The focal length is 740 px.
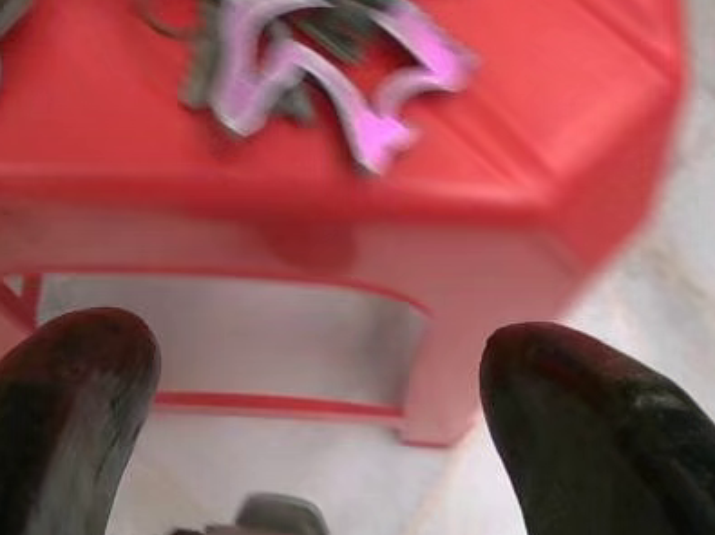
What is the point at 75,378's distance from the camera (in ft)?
0.24

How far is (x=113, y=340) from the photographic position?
8.9 centimetres

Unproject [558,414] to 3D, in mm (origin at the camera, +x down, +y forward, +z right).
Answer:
(17, 82, 22)

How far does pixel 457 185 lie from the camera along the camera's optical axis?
162 millimetres

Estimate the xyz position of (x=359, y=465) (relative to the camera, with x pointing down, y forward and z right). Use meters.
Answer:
(0.151, 0.544, 0.000)

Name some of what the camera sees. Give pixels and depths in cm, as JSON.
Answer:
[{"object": "pink charm", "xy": [339, 76], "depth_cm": 16.3}]

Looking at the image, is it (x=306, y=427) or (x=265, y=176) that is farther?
(x=306, y=427)

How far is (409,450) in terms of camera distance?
0.55 m

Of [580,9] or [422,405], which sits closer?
[580,9]

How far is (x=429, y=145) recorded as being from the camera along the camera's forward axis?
6.45 inches

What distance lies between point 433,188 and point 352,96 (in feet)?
0.09

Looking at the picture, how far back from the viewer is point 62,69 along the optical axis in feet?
0.54

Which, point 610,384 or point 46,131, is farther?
point 46,131

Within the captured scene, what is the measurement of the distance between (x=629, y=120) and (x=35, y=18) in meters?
0.14

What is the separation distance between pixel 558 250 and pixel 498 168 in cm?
3.0

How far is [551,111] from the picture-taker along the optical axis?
169 millimetres

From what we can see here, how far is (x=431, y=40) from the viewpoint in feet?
0.55

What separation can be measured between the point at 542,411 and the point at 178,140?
10.9 centimetres
